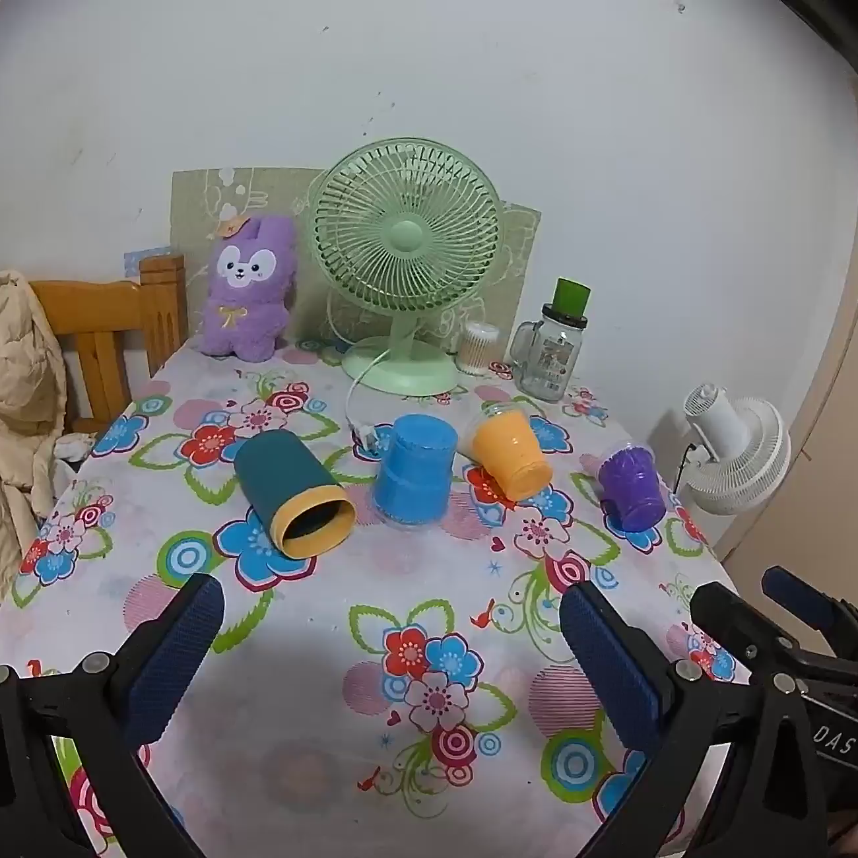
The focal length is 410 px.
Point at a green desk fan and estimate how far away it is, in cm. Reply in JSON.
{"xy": [404, 233], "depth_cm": 37.5}
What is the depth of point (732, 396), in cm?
77.6
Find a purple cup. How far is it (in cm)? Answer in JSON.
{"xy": [627, 478], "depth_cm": 36.7}
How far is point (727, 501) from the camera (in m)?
0.61
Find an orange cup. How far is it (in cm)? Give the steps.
Position in the image: (503, 442)
Endpoints: (480, 418), (546, 485)
Span in the image = √((546 - 480)² + (485 - 418)²) = 94 px
True span ≈ 9.5 cm
Distance from the camera = focal length · true span / span in the image = 410 · 9.5 / 94 = 41.4 cm
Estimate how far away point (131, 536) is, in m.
0.29
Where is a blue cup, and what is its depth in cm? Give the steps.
Position in the image: (411, 490)
Endpoints: (403, 524), (430, 415)
Span in the image = √((430 - 403)² + (524 - 415)²) = 112 px
True span ≈ 9.3 cm
Distance from the camera = focal length · true span / span in the image = 410 · 9.3 / 112 = 34.0 cm
